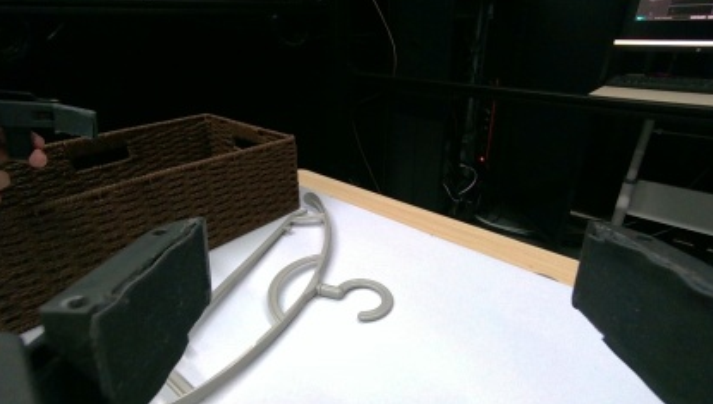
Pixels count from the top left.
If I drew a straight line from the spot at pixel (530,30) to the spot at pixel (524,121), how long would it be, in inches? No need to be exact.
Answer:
13in
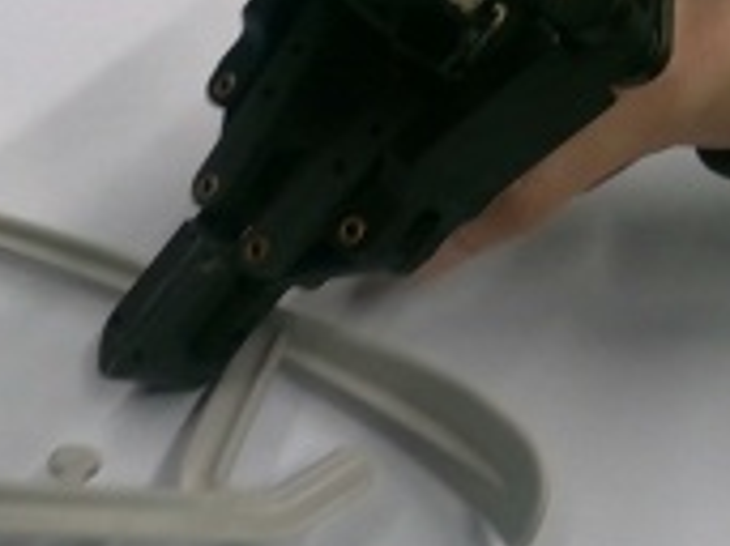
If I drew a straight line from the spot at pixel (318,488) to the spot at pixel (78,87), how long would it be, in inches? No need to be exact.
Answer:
6in
